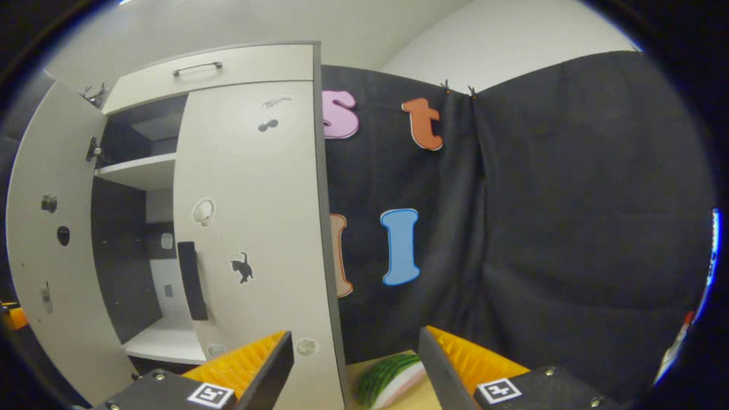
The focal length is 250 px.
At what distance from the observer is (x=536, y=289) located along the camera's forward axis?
27.78 inches

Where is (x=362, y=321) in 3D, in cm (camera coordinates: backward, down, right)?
(-82.1, 49.0, -0.5)

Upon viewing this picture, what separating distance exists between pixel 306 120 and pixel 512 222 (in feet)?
2.799

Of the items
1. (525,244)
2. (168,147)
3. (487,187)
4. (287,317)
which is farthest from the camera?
(487,187)

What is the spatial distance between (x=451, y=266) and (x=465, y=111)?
813 mm

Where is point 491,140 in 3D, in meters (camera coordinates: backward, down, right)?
(-0.957, -0.338, 0.560)

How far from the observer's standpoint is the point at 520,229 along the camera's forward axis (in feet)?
2.673

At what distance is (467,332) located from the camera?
0.953 meters

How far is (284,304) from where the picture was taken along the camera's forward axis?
360mm

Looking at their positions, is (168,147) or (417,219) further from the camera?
(417,219)

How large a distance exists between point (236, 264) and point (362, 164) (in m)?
0.617

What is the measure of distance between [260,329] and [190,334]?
306mm

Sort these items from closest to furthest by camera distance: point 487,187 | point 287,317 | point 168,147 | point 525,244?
1. point 287,317
2. point 168,147
3. point 525,244
4. point 487,187

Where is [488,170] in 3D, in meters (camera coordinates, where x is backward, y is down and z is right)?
(-0.970, -0.180, 0.538)

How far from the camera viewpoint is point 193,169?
0.340 meters

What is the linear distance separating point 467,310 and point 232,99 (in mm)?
1204

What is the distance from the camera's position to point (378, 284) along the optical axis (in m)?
0.846

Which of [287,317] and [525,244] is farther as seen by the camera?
[525,244]

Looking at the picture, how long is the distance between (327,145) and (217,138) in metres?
0.485

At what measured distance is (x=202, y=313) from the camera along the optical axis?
285 mm

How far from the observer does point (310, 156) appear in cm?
40.5

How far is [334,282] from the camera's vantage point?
0.388 m

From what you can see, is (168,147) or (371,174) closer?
(168,147)
